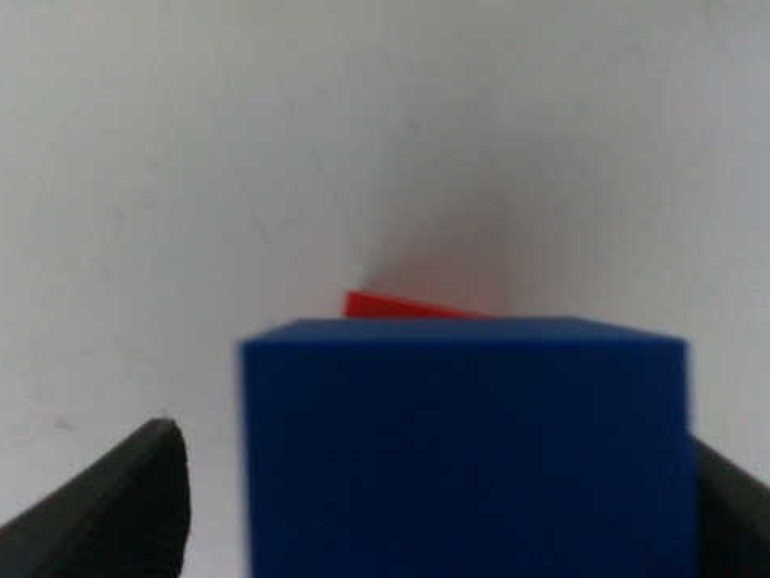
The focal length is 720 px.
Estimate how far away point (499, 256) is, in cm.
22.5
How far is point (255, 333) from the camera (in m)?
0.225
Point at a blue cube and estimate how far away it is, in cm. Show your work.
Location: (470, 448)
Edges: (247, 447), (692, 447)
Apparent size = 692 - 247 = 445 px
Physical size ≈ 6.2 cm
Depth = focal length · physical size / apparent size = 720 · 6.2 / 445 = 10.0 cm
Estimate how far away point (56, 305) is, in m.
0.225
